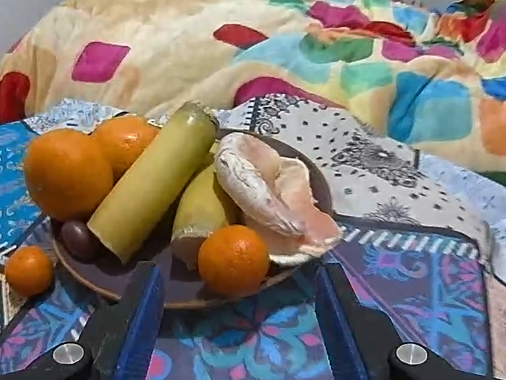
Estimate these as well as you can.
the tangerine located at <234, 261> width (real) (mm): 36
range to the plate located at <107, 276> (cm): 24
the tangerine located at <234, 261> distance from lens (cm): 20
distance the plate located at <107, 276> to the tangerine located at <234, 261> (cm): 9
